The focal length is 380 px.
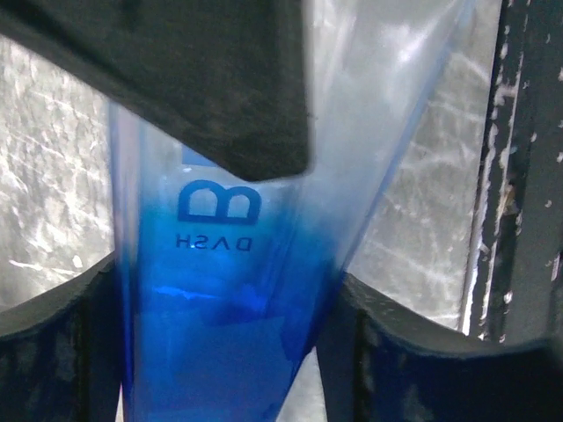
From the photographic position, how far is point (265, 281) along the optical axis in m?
0.10

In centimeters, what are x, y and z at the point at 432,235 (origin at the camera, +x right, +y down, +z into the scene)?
(8.4, 1.4, 22.3)

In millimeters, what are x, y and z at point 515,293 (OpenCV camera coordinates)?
(126, 45, 218)

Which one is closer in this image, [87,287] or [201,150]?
[201,150]

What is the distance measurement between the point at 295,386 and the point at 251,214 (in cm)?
18.0

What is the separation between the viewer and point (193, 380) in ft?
0.37

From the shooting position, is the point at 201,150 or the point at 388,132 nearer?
the point at 201,150

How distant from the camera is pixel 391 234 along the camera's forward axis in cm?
22.7

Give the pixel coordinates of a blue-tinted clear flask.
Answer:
(223, 316)

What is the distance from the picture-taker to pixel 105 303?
0.09 metres

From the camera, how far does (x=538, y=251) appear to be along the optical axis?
21.4 centimetres

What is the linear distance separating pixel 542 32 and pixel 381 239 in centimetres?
13.2

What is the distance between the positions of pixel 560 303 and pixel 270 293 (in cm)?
18.5

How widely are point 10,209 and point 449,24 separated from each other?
1.046 feet

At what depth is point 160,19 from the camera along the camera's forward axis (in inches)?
1.92

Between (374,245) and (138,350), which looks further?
(374,245)

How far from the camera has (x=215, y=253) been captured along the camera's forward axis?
0.10 metres

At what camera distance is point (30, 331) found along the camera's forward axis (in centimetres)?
6.6
